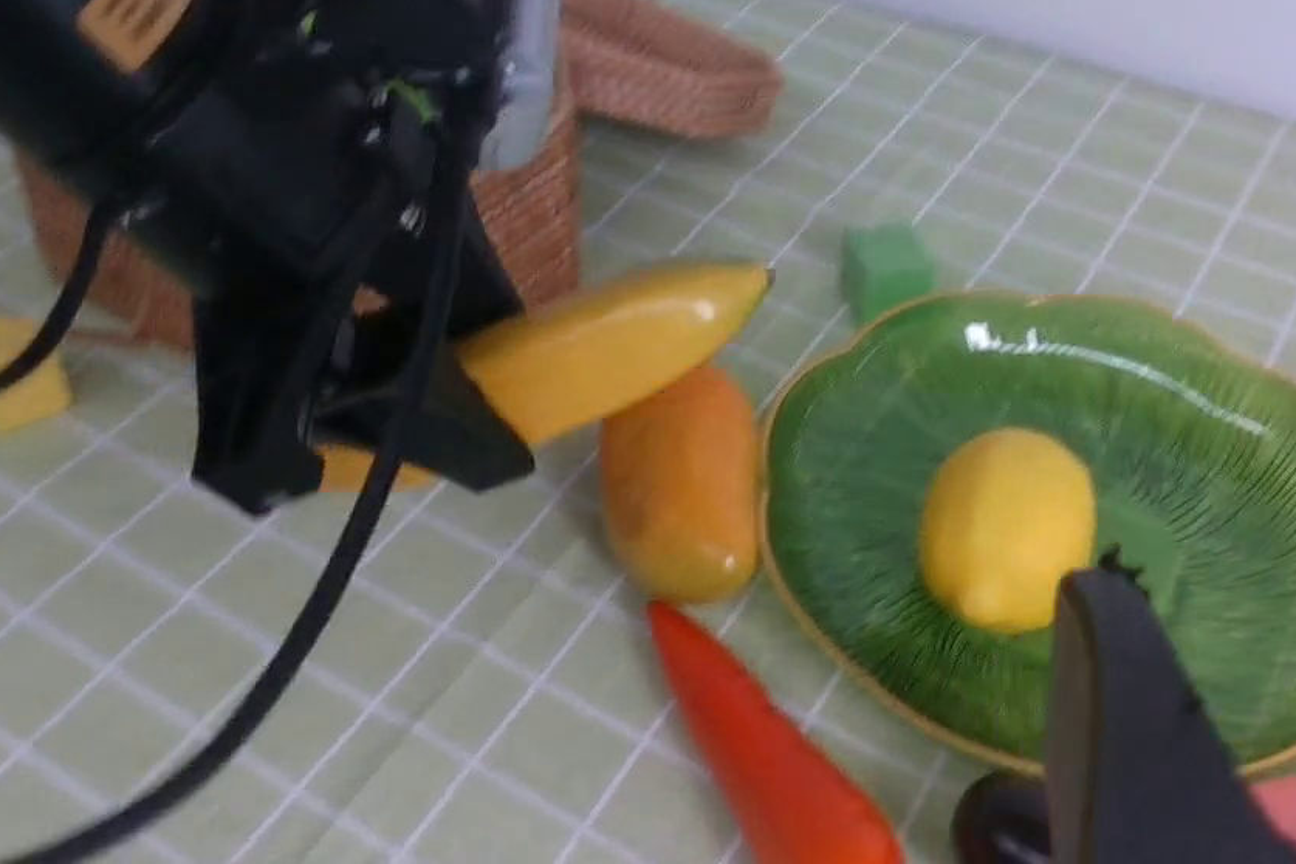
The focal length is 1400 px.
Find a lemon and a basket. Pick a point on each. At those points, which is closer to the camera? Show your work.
Lemon: pixel (1010, 505), depth: about 52.6 cm
Basket: pixel (672, 76), depth: about 71.1 cm
Compare the depths: 52.6 < 71.1
Closer to the camera: lemon
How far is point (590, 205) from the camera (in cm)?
77.3
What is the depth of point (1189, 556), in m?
0.58
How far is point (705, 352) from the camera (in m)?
0.40
